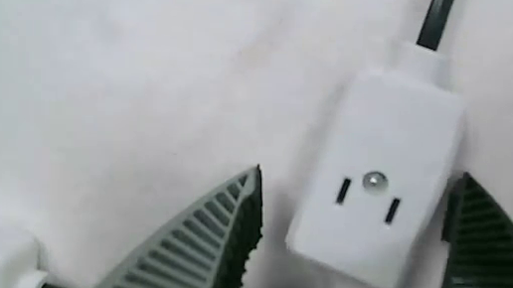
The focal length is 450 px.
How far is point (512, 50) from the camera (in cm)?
11.0
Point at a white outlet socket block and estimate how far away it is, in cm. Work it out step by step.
Pixel: (378, 184)
Endpoints: (340, 271), (433, 52)
Size in pixels = √((433 - 340)² + (271 - 52)²) = 238 px
Real size ≈ 5.7 cm
Depth = focal length · real size / size in pixels = 450 · 5.7 / 238 = 10.8 cm
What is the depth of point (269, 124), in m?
0.13
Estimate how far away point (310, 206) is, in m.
0.11
